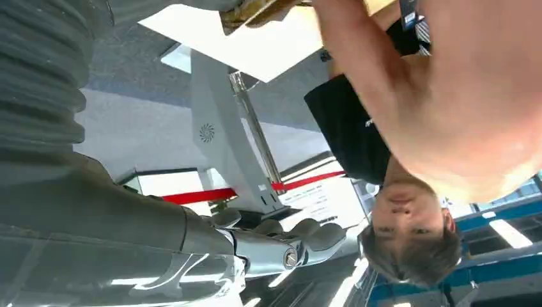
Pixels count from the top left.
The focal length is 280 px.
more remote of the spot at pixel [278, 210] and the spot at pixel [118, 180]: the spot at pixel [118, 180]
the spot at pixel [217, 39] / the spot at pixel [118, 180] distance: 332 cm
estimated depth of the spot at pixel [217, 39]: 37 cm
